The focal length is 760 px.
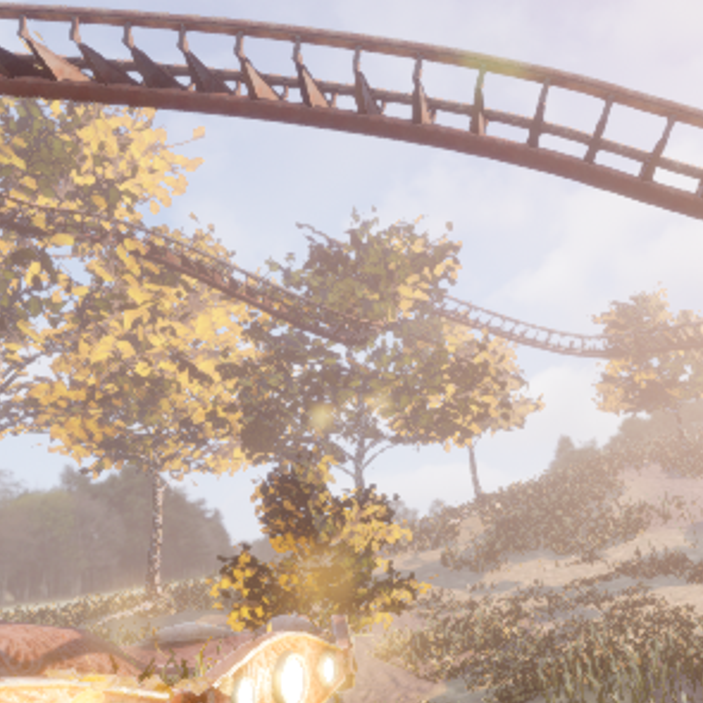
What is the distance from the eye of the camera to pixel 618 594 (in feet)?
102

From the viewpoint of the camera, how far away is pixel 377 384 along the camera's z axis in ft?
121

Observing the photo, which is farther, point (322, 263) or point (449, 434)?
point (449, 434)

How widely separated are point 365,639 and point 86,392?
21469mm

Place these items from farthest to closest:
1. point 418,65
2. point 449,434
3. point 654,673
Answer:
point 449,434
point 654,673
point 418,65

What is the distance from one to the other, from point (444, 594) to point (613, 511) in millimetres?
14201

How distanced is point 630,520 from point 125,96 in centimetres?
3680

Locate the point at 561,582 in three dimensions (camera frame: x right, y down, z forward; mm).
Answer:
(9889, 10710, 35216)

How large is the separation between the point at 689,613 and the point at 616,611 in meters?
2.97

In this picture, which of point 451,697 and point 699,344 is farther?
point 699,344

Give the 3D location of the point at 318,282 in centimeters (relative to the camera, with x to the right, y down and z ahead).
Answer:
(-151, -349, 3797)

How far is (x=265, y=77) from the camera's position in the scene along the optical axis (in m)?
13.6

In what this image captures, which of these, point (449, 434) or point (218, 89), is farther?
point (449, 434)

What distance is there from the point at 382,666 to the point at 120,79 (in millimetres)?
21731

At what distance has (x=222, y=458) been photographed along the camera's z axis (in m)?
53.0

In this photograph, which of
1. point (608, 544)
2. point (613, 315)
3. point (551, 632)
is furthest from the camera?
point (613, 315)

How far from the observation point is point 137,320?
46586 millimetres

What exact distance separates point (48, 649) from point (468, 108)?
1010cm

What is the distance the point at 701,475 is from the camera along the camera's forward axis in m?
44.9

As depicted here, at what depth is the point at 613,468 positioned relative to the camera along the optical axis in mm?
54513

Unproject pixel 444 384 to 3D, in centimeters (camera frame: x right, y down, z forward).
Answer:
(492, 166, 3903)

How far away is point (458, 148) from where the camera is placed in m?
11.7

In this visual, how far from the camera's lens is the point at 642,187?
11109mm
